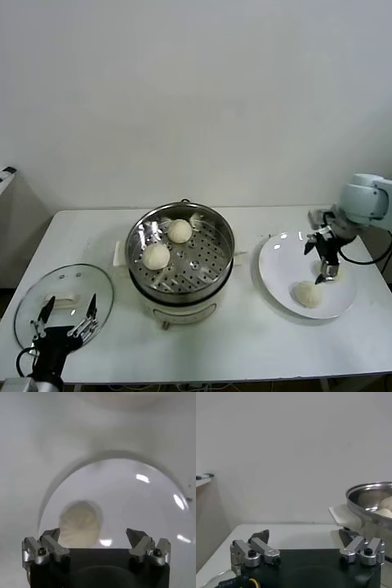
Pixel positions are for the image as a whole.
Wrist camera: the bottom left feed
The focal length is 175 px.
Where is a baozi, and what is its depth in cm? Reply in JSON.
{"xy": [80, 522], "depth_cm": 35.1}
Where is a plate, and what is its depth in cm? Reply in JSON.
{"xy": [153, 514], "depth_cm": 36.0}
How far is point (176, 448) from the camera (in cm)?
36.7
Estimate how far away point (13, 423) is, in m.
0.353
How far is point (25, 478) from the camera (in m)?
0.352
